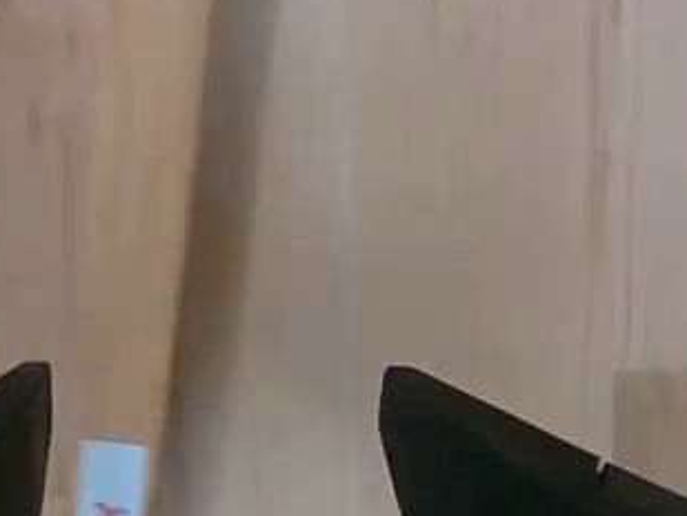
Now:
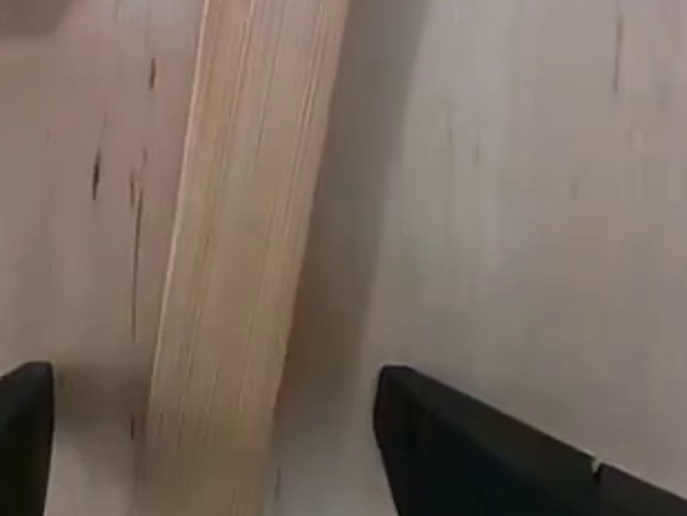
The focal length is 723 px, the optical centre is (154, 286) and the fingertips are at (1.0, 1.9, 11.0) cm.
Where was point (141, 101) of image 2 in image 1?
[64, 61]
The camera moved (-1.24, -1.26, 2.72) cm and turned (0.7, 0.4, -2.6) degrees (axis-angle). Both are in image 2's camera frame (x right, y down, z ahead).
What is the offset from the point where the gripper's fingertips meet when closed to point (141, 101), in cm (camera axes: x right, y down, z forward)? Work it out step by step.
Same point in image 1: (64, 61)
Lens distortion: small
Corrected for the turn = (64, 61) rotated by (-0.7, -0.4, 2.6) degrees = (69, 67)
Disparity in x = 69 - 141 = -72 px
Pixels from centre = 69 - 154 = -85 px
Depth = (focal length * move right - pixels from centre * move ahead) / disparity = (723 * (-1.24) - (-85) * 2.72) / (-72) = (-896.52 - (-231.2)) / (-72) = -665.32 / (-72) = 9.2 cm
Right of the camera = (x - centre x) * depth / focal length = (141 - 154) * 9.2 / 723 = -0.2 cm
Down from the camera = (y - centre y) * depth / focal length = (101 - 286) * 9.2 / 723 = -2.4 cm
From the fingertips = (right, down, depth) - fingertips = (-0.2, -2.4, 9.2) - (1.0, 1.9, 11.0) = (-1.2, -4.3, -1.8) cm
Between the fingers? no
